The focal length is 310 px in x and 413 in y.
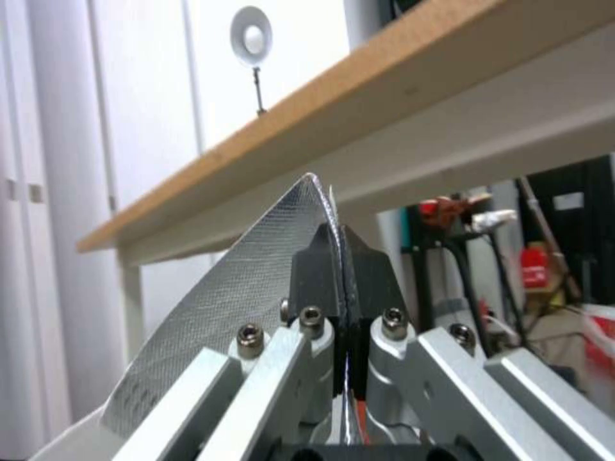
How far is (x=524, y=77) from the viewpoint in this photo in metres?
0.231

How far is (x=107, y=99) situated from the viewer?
1191 mm

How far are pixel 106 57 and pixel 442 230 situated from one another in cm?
134.8

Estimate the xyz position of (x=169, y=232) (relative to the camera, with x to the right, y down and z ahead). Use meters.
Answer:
(-0.283, -0.004, 0.631)

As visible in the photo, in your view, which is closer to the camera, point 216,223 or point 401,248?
point 216,223

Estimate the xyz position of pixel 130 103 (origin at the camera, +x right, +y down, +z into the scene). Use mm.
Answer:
(-724, -402, 1251)

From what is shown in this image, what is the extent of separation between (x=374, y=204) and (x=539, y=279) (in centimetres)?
227.9

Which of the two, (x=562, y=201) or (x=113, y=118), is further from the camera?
(x=562, y=201)

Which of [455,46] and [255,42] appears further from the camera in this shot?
[255,42]

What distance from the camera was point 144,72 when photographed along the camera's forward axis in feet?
4.289

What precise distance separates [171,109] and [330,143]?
4.187ft

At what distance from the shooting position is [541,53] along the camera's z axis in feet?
0.706

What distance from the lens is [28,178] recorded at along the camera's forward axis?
85.8 centimetres

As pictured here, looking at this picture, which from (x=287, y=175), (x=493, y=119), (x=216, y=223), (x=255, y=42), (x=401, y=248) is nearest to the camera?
(x=493, y=119)

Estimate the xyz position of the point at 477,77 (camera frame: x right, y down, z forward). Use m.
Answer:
(0.129, -0.090, 0.234)

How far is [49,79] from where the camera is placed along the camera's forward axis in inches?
42.79

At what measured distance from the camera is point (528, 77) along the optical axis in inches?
9.03

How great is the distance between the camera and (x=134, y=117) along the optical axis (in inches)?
49.37

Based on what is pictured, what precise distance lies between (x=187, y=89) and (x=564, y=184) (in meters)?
2.562

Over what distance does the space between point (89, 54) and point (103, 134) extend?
23.5 cm

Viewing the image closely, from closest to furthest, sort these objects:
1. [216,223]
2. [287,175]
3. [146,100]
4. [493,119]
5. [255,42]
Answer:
1. [493,119]
2. [287,175]
3. [216,223]
4. [255,42]
5. [146,100]

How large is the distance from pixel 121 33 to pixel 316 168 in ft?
4.288

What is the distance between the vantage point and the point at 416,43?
0.195 metres
